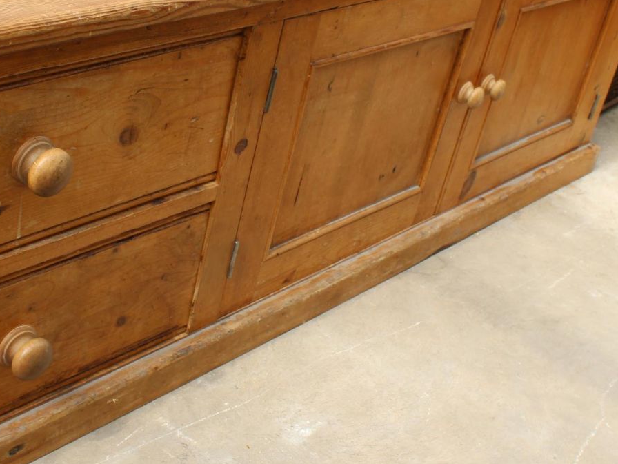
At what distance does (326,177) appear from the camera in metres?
1.76

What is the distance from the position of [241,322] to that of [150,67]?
57cm

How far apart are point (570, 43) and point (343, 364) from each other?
83 centimetres

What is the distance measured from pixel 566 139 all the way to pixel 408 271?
22.8 inches

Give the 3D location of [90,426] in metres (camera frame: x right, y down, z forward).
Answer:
(-0.32, 0.28, 1.56)

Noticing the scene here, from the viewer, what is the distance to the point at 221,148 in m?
1.48

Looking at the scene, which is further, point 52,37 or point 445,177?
point 445,177

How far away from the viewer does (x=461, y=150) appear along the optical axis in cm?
206

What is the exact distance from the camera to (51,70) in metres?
1.17

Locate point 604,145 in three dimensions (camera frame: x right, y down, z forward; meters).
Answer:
(0.74, -0.22, 2.78)

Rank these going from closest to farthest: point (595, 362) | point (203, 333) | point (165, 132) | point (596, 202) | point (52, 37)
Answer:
point (52, 37)
point (165, 132)
point (203, 333)
point (595, 362)
point (596, 202)

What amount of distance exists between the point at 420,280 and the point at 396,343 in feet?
0.72

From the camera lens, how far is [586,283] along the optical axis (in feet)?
7.29

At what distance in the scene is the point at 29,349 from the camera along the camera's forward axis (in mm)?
1318

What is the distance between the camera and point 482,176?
7.26ft

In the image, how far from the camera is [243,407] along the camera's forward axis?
1685 millimetres

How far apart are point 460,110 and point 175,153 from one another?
0.71m

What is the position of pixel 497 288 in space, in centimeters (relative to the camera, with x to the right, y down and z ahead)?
(36, 11, 213)

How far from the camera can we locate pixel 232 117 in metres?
1.46

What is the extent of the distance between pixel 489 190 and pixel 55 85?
1.28 m

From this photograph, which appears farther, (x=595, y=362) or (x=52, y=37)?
(x=595, y=362)

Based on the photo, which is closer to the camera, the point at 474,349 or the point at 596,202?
the point at 474,349

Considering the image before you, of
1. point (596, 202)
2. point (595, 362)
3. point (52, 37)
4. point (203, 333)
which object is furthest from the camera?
point (596, 202)
